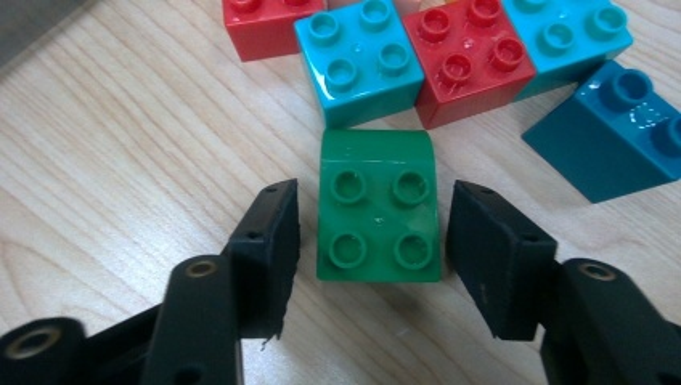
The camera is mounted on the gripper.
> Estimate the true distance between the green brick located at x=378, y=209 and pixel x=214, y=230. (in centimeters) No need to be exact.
6 cm
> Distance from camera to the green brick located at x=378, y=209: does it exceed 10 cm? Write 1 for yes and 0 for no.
0
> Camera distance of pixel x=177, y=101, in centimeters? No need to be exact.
12 cm
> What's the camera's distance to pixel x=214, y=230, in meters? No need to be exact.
0.11 m
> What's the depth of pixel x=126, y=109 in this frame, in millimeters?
122 mm
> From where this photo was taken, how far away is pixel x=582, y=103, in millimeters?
90 mm
